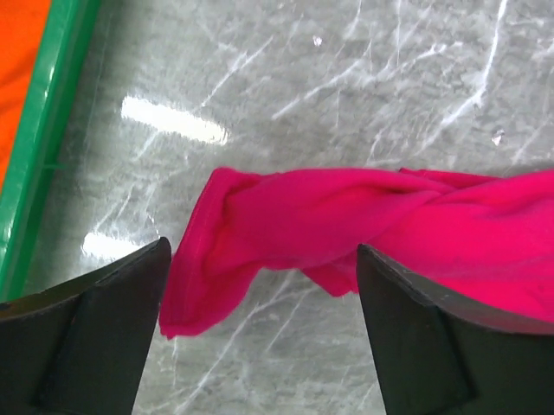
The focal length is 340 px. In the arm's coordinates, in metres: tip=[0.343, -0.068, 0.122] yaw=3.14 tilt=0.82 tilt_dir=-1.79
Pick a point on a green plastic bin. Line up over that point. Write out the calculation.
Green plastic bin: pixel (72, 17)
Going straight down, the gripper lands at: (239, 223)
Offset right in the image ≈ -0.088 m
Offset up in the image ≈ 0.110 m
Image right, in the arm's axes = (cos(yaw), sin(yaw)) = (cos(3.14), sin(3.14)) = (-1.000, 0.002)
Image up, in the arm's axes = (-sin(yaw), cos(yaw)) = (-0.002, -1.000)
Move = offset right × image right + offset up × image up = -0.088 × (-1.000, 0.002) + 0.110 × (-0.002, -1.000) = (0.088, -0.110) m
Goal = tip + move = (0.343, -0.068) + (0.088, -0.110) = (0.431, -0.178) m
Length of the move = √(0.088² + (-0.110)²) = 0.141 m
Already lined up (within 0.02 m)? 0.141 ≥ 0.02, so no
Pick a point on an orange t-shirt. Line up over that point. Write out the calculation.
Orange t-shirt: pixel (23, 17)
Going straight down, the gripper lands at: (239, 223)
Offset right in the image ≈ -0.130 m
Offset up in the image ≈ 0.128 m
Image right, in the arm's axes = (cos(yaw), sin(yaw)) = (cos(3.14), sin(3.14)) = (-1.000, 0.002)
Image up, in the arm's axes = (-sin(yaw), cos(yaw)) = (-0.002, -1.000)
Move = offset right × image right + offset up × image up = -0.130 × (-1.000, 0.002) + 0.128 × (-0.002, -1.000) = (0.130, -0.128) m
Goal = tip + move = (0.343, -0.068) + (0.130, -0.128) = (0.473, -0.196) m
Length of the move = √(0.130² + (-0.128)²) = 0.182 m
Already lined up (within 0.02 m)? 0.182 ≥ 0.02, so no
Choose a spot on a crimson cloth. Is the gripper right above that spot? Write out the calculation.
Crimson cloth: pixel (472, 233)
Going straight down, the gripper lands at: (239, 223)
Offset right in the image ≈ 0.178 m
Offset up in the image ≈ -0.010 m
Image right, in the arm's axes = (cos(yaw), sin(yaw)) = (cos(3.14), sin(3.14)) = (-1.000, 0.002)
Image up, in the arm's axes = (-sin(yaw), cos(yaw)) = (-0.002, -1.000)
Move = offset right × image right + offset up × image up = 0.178 × (-1.000, 0.002) + (-0.010) × (-0.002, -1.000) = (-0.178, 0.010) m
Goal = tip + move = (0.343, -0.068) + (-0.178, 0.010) = (0.165, -0.058) m
Length of the move = √((-0.178)² + 0.010²) = 0.178 m
Lined up (within 0.02 m)? 0.178 ≥ 0.02, so no
